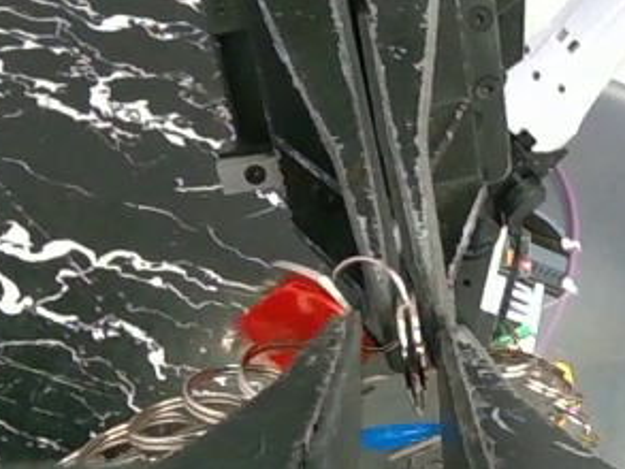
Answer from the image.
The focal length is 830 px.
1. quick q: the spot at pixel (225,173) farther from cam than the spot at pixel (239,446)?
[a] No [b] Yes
[b]
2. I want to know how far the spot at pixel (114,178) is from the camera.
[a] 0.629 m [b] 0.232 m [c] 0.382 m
[a]
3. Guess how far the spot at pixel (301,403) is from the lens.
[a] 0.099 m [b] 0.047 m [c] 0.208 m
[a]
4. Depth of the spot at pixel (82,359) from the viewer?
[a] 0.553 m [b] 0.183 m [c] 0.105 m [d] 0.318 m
[a]
